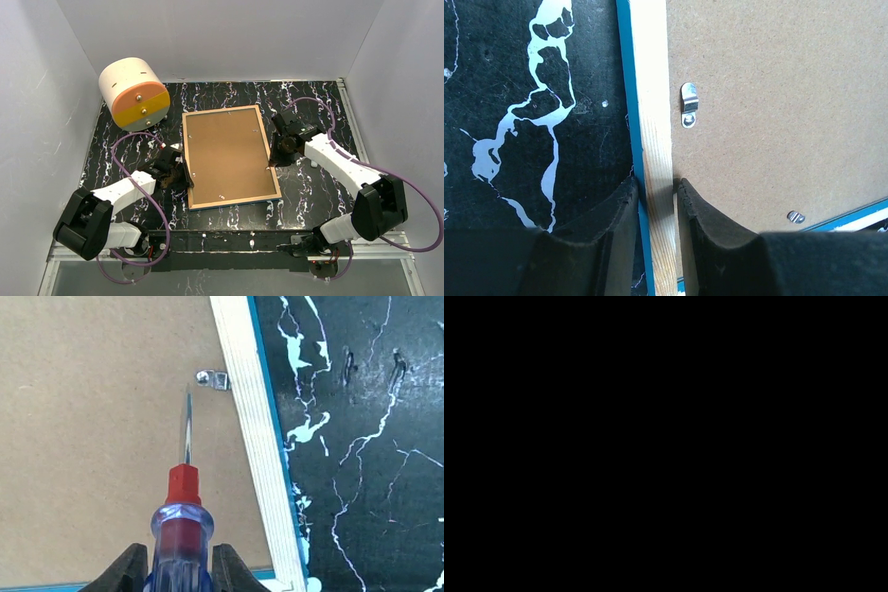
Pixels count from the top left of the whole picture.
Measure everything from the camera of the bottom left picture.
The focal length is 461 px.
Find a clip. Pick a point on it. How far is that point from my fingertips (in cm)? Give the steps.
Where the fingertips would meet: pixel (177, 553), depth ≈ 14.9 cm
Clip: pixel (210, 379), depth ≈ 21.4 cm
Forward = object depth - fingertip depth = 21.4 - 14.9 = 6.5 cm
Right of the fingertips ≈ 1.2 cm
Down from the fingertips ≈ -7.3 cm
Total distance = sqrt(forward^2 + right^2 + down^2) = sqrt(6.5^2 + 1.2^2 + (-7.3)^2) = 9.8 cm
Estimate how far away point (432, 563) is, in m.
0.250
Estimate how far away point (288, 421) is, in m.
0.225
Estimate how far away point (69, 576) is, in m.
0.298
